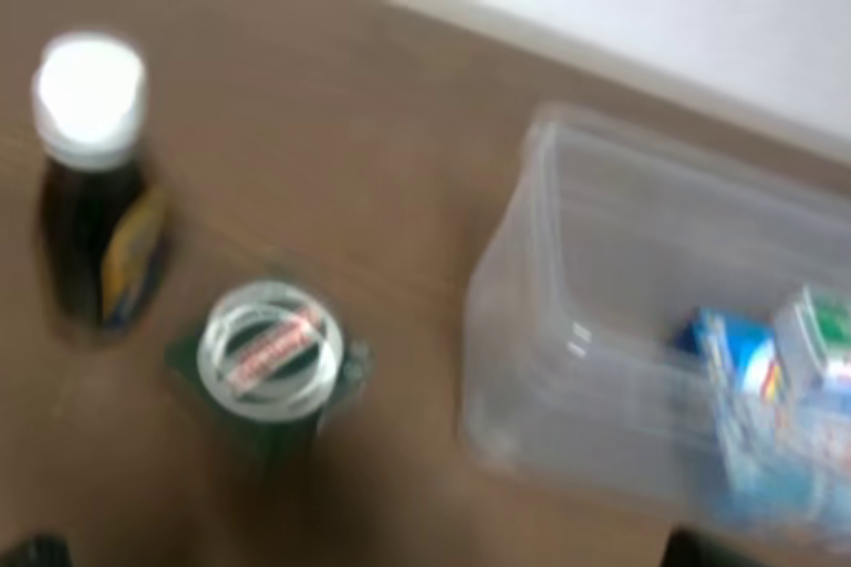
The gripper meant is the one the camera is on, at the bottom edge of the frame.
[request] Exercise: find the lateral displacement from the fingertips to the bottle near [103, 241]. Measure in cm.
[reply] 8.8 cm left
[request] In the end effector's frame, what displacement reaches the white cap near [90, 79]? Measure in cm.
[reply] 8.0 cm left; 6.2 cm up; 13.4 cm forward
[request] How far must the jaws travel forward to reach the level of the bottle near [103, 241]? Measure in cm.
[reply] 14.3 cm
[request] How far are the pincers' tips from the container near [655, 231]? Measure in cm.
[reply] 27.6 cm
